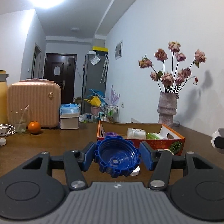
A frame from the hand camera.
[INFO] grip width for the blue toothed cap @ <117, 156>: 1.8in
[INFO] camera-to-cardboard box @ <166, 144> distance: 17.8in
